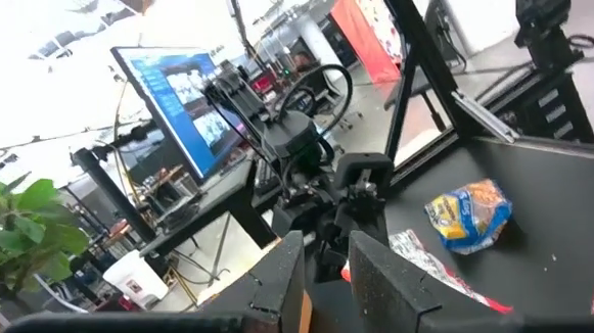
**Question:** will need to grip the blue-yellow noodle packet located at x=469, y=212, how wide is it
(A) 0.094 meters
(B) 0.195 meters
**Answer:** A

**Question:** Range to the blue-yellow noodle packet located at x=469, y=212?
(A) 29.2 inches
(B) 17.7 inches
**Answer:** B

